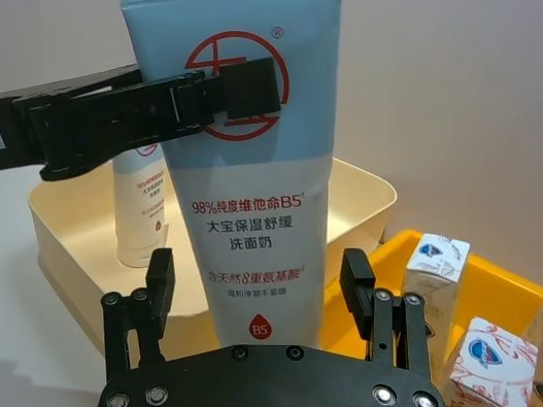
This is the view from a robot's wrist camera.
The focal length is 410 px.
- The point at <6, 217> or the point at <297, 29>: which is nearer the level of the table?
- It's the point at <6, 217>.
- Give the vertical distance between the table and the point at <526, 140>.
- It's 123 millimeters up.
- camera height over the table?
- It's 284 millimeters up.
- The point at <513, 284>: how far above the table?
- It's 36 millimeters up.
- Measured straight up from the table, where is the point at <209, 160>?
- It's 213 millimeters up.
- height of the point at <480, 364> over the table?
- Its height is 91 millimeters.
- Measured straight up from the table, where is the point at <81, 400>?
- It's 0 millimeters up.
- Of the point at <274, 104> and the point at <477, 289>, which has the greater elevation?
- The point at <274, 104> is higher.
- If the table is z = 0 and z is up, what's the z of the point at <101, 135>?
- Its height is 232 millimeters.
